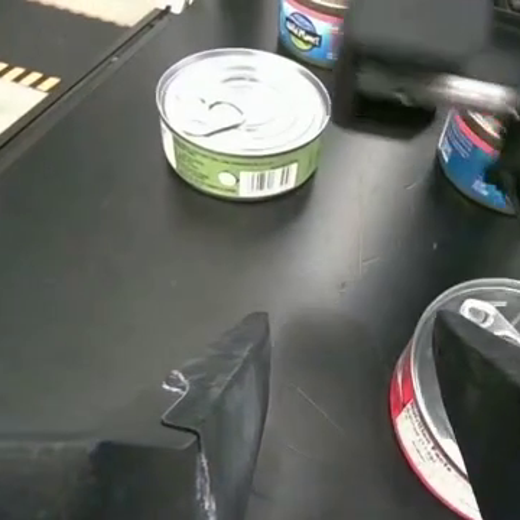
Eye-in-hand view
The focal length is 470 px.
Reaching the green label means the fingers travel 2.1 inches left, 0.6 inches up and 4.8 inches forward.
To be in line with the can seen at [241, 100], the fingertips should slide 1.9 inches left.
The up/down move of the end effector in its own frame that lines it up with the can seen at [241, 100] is 1.8 inches up.
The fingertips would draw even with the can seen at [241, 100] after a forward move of 5.9 inches.
